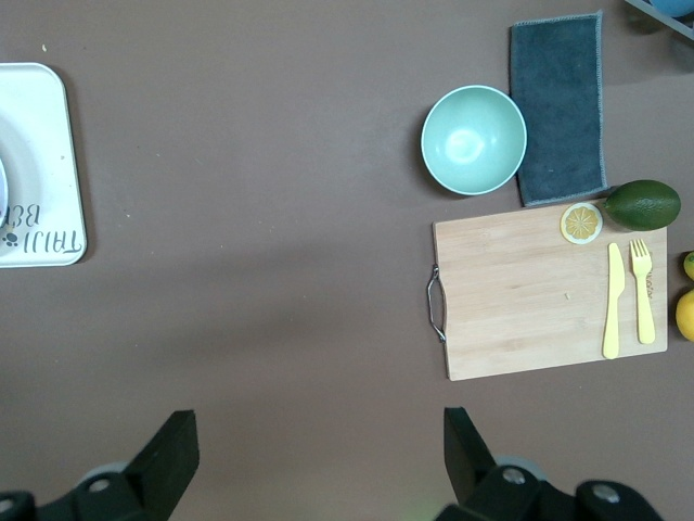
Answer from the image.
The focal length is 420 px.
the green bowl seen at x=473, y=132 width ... 0.132 m.
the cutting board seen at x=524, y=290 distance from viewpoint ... 0.595 m.
